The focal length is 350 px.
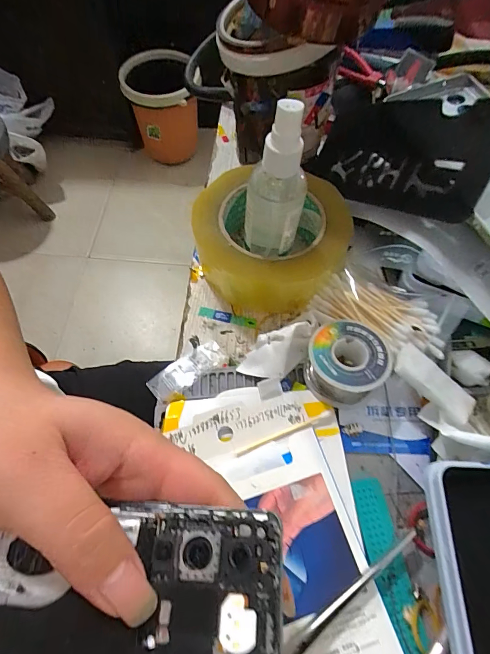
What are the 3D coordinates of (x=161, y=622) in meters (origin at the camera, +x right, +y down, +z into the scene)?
(-0.029, 0.104, 0.123)

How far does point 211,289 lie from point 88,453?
185 mm

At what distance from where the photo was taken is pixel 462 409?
22.5cm

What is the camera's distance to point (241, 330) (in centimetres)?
28.4

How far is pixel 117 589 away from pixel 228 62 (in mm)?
319

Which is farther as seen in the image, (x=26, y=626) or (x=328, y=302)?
(x=328, y=302)

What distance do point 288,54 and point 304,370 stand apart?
220mm

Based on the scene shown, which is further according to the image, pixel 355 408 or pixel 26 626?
pixel 355 408

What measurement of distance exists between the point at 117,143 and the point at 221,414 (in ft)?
4.945

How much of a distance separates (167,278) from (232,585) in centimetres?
113.0

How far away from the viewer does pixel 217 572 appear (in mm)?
128

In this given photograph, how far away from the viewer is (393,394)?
25.0 centimetres

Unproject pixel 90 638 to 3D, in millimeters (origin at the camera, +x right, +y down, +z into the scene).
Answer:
(-54, 109, 123)

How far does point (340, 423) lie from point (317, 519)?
0.206 ft

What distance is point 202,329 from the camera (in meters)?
0.282

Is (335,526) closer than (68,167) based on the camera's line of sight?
Yes

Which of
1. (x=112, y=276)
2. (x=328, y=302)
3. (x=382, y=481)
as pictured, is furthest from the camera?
(x=112, y=276)

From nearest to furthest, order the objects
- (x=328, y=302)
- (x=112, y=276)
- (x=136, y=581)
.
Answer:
(x=136, y=581), (x=328, y=302), (x=112, y=276)

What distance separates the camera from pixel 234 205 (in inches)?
11.75

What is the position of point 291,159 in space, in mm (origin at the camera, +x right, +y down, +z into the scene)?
(27, -98, 204)

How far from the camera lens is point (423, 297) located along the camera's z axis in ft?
0.854

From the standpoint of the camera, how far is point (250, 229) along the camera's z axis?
0.263m

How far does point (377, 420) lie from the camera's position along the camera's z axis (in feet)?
0.803
